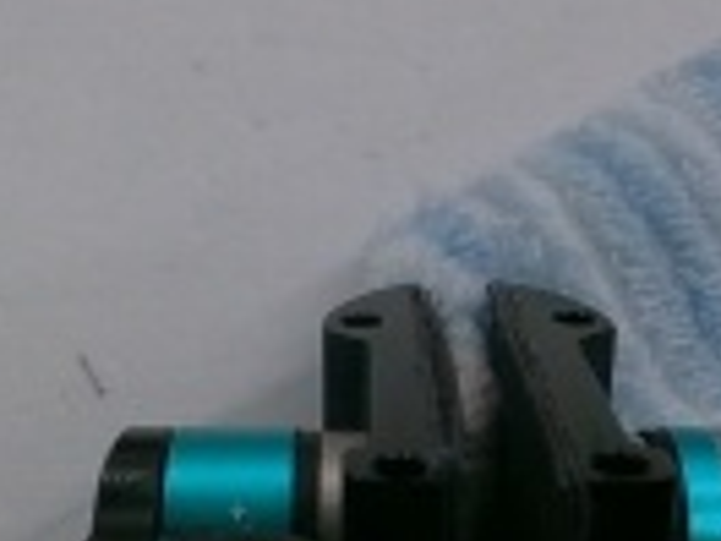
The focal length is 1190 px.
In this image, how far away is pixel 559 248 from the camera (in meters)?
0.108

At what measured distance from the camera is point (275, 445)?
0.081m

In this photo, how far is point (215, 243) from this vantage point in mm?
127

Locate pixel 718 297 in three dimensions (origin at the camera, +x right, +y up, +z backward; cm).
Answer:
(3.2, -0.3, -10.8)

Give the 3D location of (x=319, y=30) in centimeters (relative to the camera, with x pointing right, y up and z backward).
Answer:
(-0.5, 3.0, -14.8)

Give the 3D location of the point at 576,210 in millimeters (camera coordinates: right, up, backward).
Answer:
(20, 5, -110)

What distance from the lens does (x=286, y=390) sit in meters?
0.117

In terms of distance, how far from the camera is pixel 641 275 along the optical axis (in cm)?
10.8

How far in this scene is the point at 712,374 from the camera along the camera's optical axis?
104 mm

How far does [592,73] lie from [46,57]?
66 millimetres

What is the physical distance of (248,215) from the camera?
0.130 m

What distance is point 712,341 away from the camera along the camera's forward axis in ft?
0.349

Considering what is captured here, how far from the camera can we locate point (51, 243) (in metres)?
0.125
